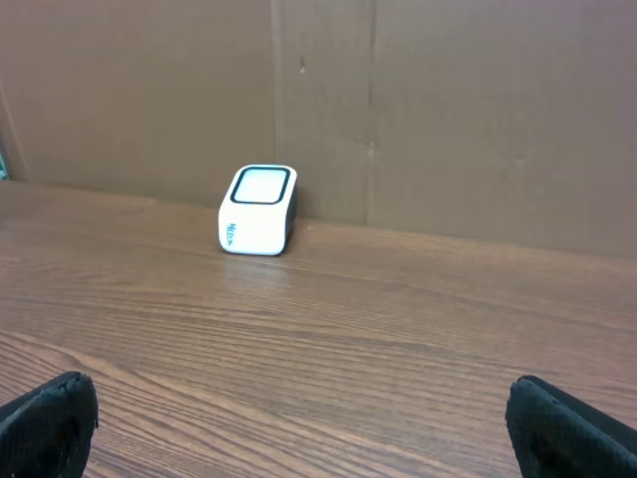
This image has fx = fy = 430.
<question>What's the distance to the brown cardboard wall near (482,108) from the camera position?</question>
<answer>The depth is 21.3 in.</answer>
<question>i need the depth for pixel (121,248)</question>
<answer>About 23.2 in from the camera.</answer>
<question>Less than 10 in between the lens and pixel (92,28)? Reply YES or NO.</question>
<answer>NO.</answer>
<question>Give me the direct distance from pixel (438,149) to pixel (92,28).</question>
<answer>About 23.5 in apart.</answer>
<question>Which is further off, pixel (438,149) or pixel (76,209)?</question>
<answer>Pixel (76,209) is the more distant one.</answer>
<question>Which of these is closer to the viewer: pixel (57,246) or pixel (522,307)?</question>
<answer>pixel (522,307)</answer>
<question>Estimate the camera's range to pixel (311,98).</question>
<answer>I'd estimate 24.1 in.</answer>
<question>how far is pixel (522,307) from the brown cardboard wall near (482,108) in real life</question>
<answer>Around 9.8 in.</answer>
